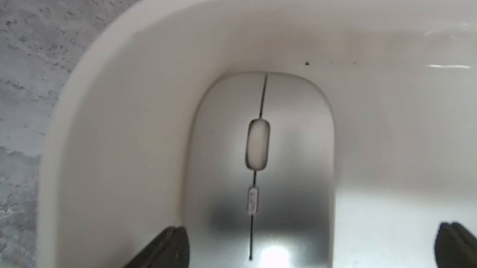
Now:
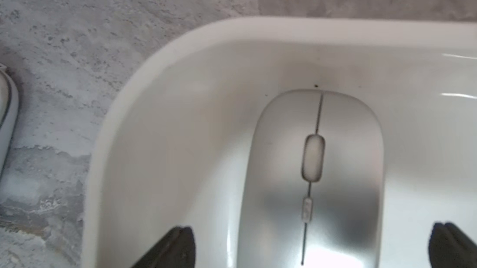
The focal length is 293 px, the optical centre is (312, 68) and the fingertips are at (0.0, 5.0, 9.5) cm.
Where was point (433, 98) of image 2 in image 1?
[423, 69]
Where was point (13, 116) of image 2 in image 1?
out of view
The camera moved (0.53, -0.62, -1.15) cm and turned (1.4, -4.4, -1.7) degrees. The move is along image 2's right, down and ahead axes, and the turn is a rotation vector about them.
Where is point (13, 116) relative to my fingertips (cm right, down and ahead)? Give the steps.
In image 1: out of view, so can't triangulate
Estimated depth ≈ 15.8 cm
Right of the camera ≈ -16.1 cm
Down from the camera ≈ 2.4 cm
Offset = (right, down, depth) - fingertips = (-16.1, 2.4, 15.8) - (0.0, 5.0, 9.5) = (-16.1, -2.6, 6.3) cm
If I closed now, would that point be between the fingertips? no
